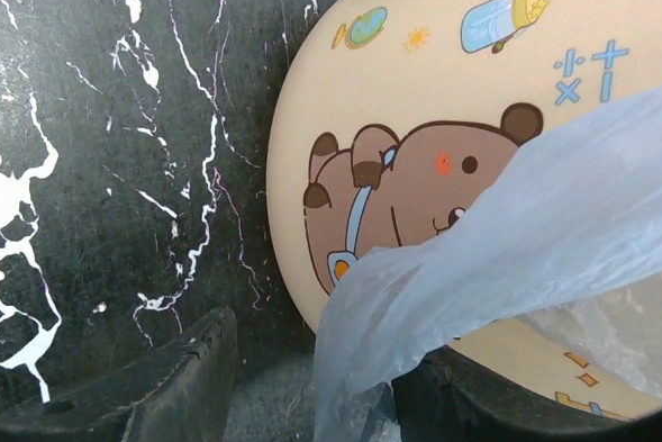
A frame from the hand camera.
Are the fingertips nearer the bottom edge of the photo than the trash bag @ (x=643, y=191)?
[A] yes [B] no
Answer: A
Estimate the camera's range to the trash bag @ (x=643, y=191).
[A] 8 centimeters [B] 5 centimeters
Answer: A
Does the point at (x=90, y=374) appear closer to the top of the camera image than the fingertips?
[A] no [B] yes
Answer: A
